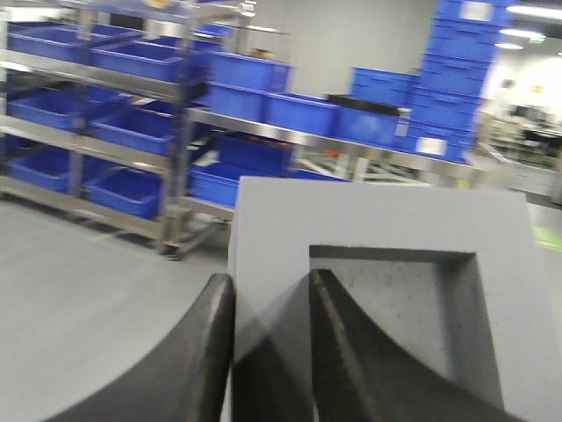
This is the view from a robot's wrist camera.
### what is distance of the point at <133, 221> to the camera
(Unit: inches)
101.9 inches

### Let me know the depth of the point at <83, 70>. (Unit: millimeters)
2499 millimeters

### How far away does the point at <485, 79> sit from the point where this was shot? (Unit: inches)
76.1 inches

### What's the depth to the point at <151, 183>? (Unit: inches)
111.2 inches

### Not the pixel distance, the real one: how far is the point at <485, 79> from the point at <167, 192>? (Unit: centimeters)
170.2 centimeters

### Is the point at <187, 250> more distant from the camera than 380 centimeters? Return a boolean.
false

